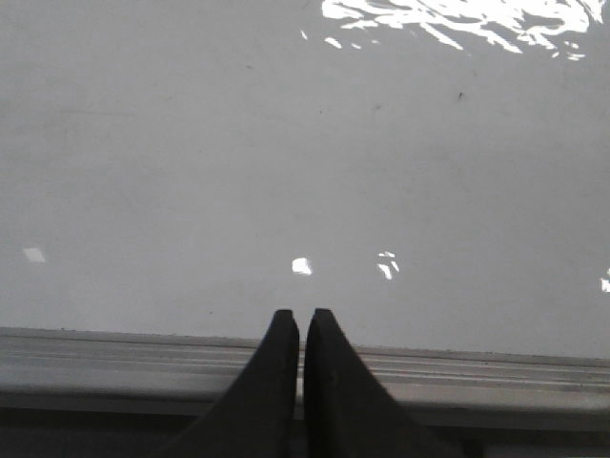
depth to point x=116, y=32 ... 18 cm
point x=63, y=282 camera depth ... 16 cm
sensor-to-point x=196, y=184 distance ... 17 cm
depth at point x=208, y=72 ... 18 cm
lens-to-point x=161, y=174 distance ... 17 cm
depth of point x=268, y=40 ... 18 cm
point x=505, y=165 z-depth ... 18 cm
Euclidean point x=196, y=184–point x=63, y=282 ... 5 cm
